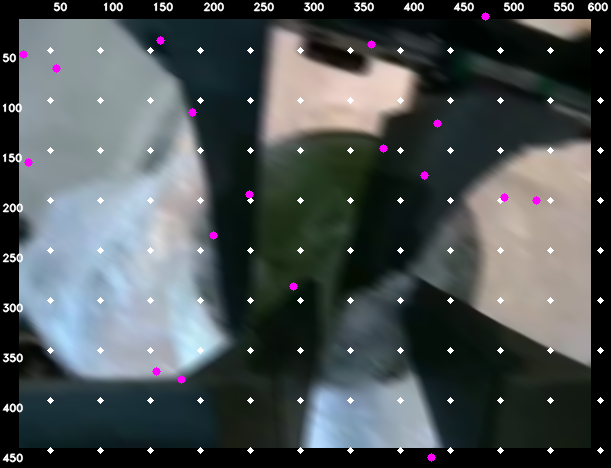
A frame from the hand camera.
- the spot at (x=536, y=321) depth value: 20 cm.
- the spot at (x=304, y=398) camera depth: 8 cm.
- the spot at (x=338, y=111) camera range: 27 cm.
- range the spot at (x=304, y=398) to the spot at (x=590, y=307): 20 cm.
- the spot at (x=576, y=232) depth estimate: 22 cm.
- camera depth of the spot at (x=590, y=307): 20 cm.
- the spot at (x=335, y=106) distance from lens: 28 cm.
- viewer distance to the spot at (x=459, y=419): 7 cm.
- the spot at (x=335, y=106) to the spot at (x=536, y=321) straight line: 19 cm.
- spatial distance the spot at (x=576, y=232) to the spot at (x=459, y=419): 21 cm.
